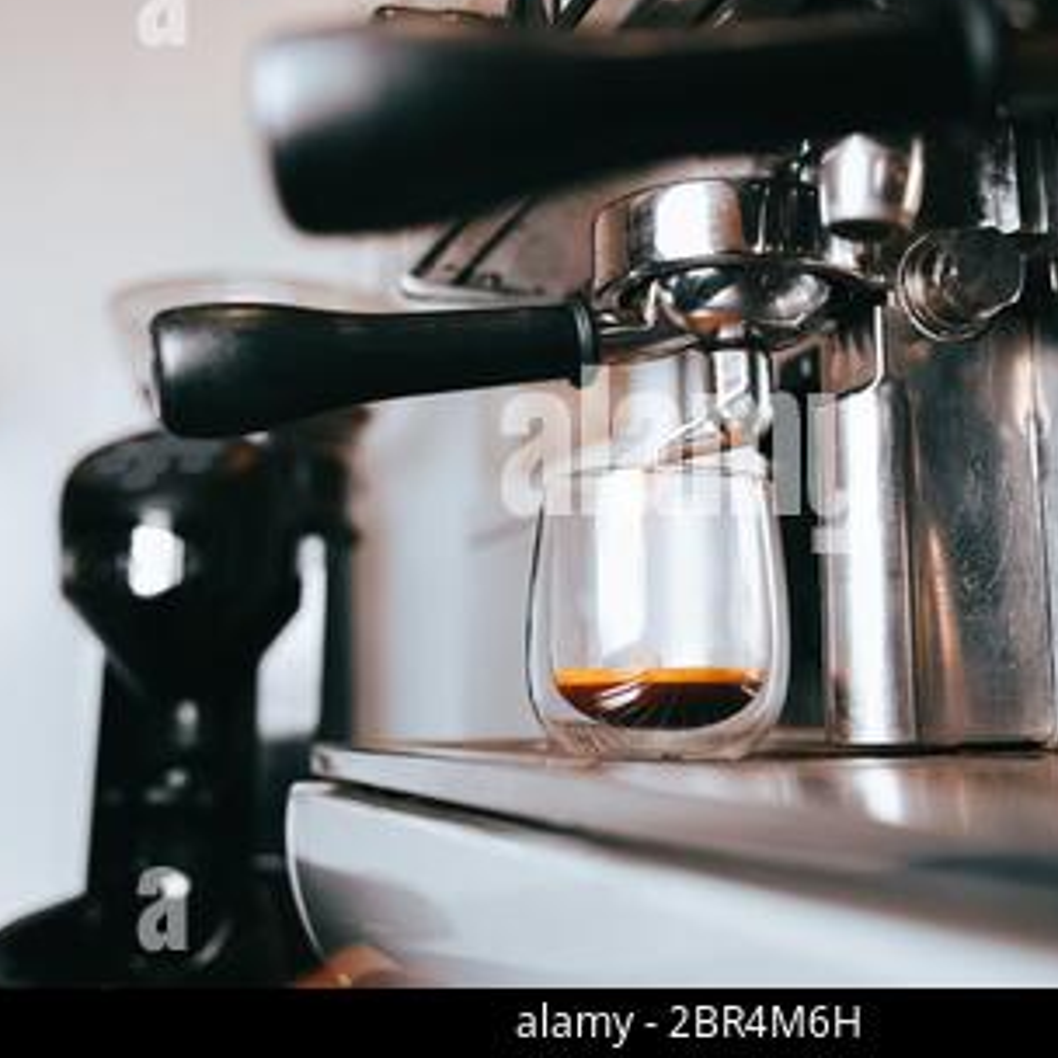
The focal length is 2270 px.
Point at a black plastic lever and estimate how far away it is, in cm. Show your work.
Location: (582, 106)
Opposite edges: (269, 140), (993, 57)
Size in the image = √((993 - 269)² + (140 - 57)²) = 729 px
Real size ≈ 12.9 cm
Distance from the camera = focal length · real size / size in the image = 2270 · 12.9 / 729 = 40.2 cm
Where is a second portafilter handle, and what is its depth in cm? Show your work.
Location: (346, 360)
Opposite edges: (154, 374), (593, 339)
Size in the image = √((593 - 154)² + (374 - 339)²) = 440 px
Real size ≈ 10.8 cm
Distance from the camera = focal length · real size / size in the image = 2270 · 10.8 / 440 = 55.7 cm
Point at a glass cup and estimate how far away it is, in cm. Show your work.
Location: (659, 610)
Opposite edges: (649, 756), (669, 464)
Size in the image = √((669 - 649)² + (756 - 464)²) = 293 px
Real size ≈ 7.8 cm
Distance from the camera = focal length · real size / size in the image = 2270 · 7.8 / 293 = 60.4 cm
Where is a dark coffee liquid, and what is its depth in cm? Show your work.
Location: (659, 694)
Opposite edges: (558, 690), (756, 694)
Size in the image = √((756 - 558)² + (694 - 690)²) = 198 px
Real size ≈ 5.2 cm
Distance from the camera = focal length · real size / size in the image = 2270 · 5.2 / 198 = 59.6 cm
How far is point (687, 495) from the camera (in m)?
0.608
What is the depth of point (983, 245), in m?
0.606
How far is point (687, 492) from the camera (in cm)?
60.8
